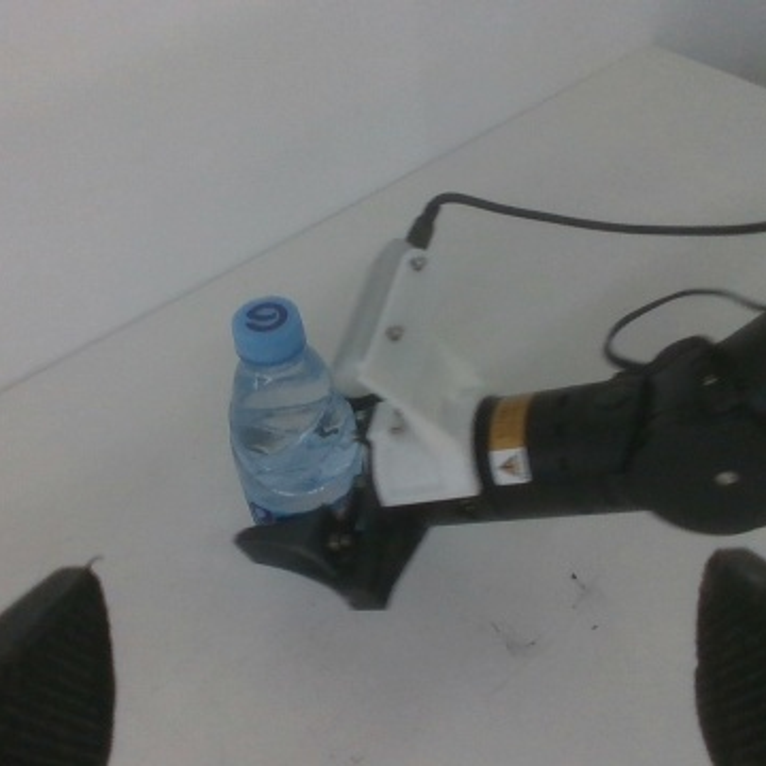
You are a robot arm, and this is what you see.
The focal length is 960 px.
- How much more forward travel do the fingers need to be level with the bottle?
- 30.6 centimeters
- How much do the fingers need to go left or right to get in line with the bottle?
- left by 4.0 centimeters
